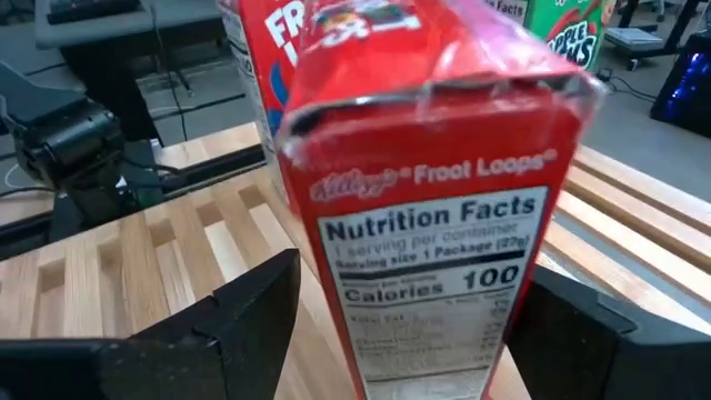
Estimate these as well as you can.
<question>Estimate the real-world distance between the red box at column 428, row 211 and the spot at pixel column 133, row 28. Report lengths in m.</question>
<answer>Just about 0.803 metres.</answer>
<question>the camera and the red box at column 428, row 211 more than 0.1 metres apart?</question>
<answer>No</answer>
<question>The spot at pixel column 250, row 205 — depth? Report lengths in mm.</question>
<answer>218 millimetres, roughly.</answer>
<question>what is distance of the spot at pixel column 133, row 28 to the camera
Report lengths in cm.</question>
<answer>That's 65.5 centimetres.</answer>
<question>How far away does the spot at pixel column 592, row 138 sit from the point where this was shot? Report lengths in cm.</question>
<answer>That's 207.3 centimetres.</answer>
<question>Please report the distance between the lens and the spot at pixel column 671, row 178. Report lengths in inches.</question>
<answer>About 70.2 inches.</answer>
